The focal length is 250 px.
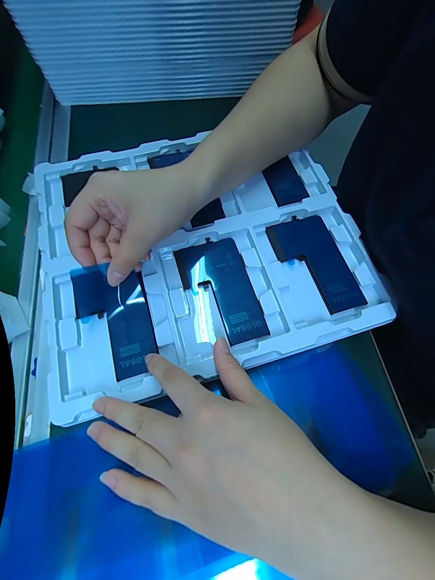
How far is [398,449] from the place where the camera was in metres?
0.211

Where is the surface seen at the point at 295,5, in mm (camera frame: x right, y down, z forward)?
(88, -320, 286)

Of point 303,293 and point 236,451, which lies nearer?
point 236,451

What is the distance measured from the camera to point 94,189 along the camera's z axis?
198 millimetres

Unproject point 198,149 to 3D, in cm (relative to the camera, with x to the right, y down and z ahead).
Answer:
(-1.8, -13.2, 23.8)

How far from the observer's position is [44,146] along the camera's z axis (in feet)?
1.332

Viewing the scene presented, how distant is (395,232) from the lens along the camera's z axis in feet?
0.673

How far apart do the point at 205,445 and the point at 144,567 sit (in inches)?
3.32

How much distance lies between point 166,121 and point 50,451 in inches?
16.79

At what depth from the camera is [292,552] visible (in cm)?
12.5

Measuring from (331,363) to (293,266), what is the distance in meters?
0.100

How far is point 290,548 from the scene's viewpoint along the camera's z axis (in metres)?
0.126

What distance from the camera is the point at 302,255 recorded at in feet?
0.871

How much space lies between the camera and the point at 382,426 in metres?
0.220

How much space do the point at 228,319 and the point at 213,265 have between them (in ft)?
0.192

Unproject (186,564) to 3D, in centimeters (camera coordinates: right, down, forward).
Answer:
(-1.9, 16.5, 15.3)

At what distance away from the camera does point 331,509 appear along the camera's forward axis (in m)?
0.131

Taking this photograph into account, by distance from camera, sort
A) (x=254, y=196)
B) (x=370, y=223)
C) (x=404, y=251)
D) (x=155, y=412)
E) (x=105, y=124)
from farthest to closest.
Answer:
(x=105, y=124) > (x=254, y=196) > (x=370, y=223) > (x=404, y=251) > (x=155, y=412)

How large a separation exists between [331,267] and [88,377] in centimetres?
25.6

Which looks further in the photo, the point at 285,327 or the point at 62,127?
the point at 62,127

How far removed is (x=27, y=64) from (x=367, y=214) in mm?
449

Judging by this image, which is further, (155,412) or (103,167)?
(103,167)

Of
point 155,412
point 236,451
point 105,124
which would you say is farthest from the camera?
point 105,124
